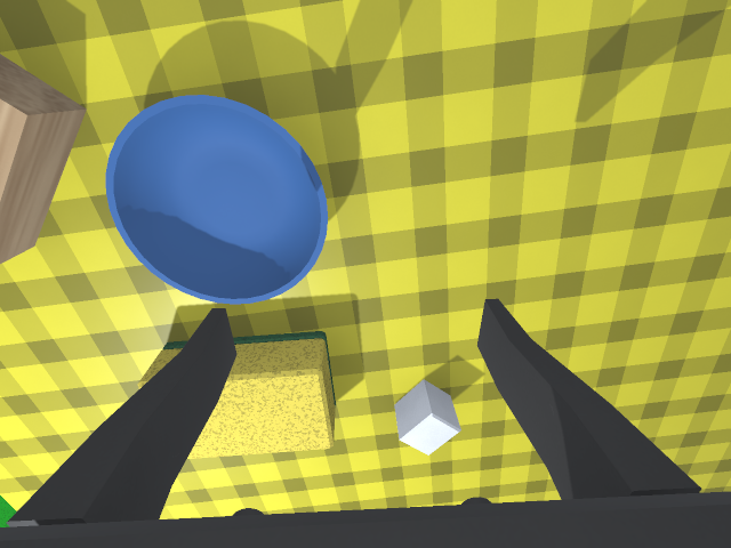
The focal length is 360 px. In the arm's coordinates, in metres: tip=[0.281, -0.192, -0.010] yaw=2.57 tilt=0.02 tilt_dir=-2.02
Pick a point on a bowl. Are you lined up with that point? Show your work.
Bowl: pixel (216, 199)
Going straight down, the gripper lands at: (355, 244)
Offset right in the picture ≈ -0.066 m
Offset up in the picture ≈ 0.027 m
Picture right, in the arm's axes = (cos(yaw), sin(yaw)) = (cos(2.57), sin(2.57)) = (-0.841, 0.541)
Picture up, in the arm's axes = (-sin(yaw), cos(yaw)) = (-0.541, -0.841)
Move = offset right × picture right + offset up × picture up = -0.066 × (-0.841, 0.541) + 0.027 × (-0.541, -0.841) = (0.041, -0.058) m
New position = tip + move = (0.281, -0.192) + (0.041, -0.058) = (0.322, -0.250) m
Length of the move = √(0.041² + (-0.058)²) = 0.071 m
Lined up (within 0.02 m)? 0.071 ≥ 0.02, so no
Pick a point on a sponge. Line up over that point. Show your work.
Sponge: pixel (267, 396)
Going straight down, the gripper lands at: (355, 244)
Offset right in the picture ≈ -0.049 m
Offset up in the picture ≈ -0.070 m
Picture right, in the arm's axes = (cos(yaw), sin(yaw)) = (cos(2.57), sin(2.57)) = (-0.841, 0.541)
Picture up, in the arm's axes = (-sin(yaw), cos(yaw)) = (-0.541, -0.841)
Move = offset right × picture right + offset up × picture up = -0.049 × (-0.841, 0.541) + (-0.070) × (-0.541, -0.841) = (0.079, 0.032) m
New position = tip + move = (0.281, -0.192) + (0.079, 0.032) = (0.360, -0.160) m
Length of the move = √(0.079² + 0.032²) = 0.085 m
Already lined up (within 0.02 m)? 0.085 ≥ 0.02, so no
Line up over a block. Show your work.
Block: pixel (426, 418)
Going straight down, the gripper lands at: (355, 244)
Offset right in the picture ≈ 0.039 m
Offset up in the picture ≈ -0.099 m
Picture right, in the arm's axes = (cos(yaw), sin(yaw)) = (cos(2.57), sin(2.57)) = (-0.841, 0.541)
Picture up, in the arm's axes = (-sin(yaw), cos(yaw)) = (-0.541, -0.841)
Move = offset right × picture right + offset up × picture up = 0.039 × (-0.841, 0.541) + (-0.099) × (-0.541, -0.841) = (0.021, 0.104) m
New position = tip + move = (0.281, -0.192) + (0.021, 0.104) = (0.302, -0.088) m
Length of the move = √(0.021² + 0.104²) = 0.106 m
Already lined up (within 0.02 m)? 0.106 ≥ 0.02, so no
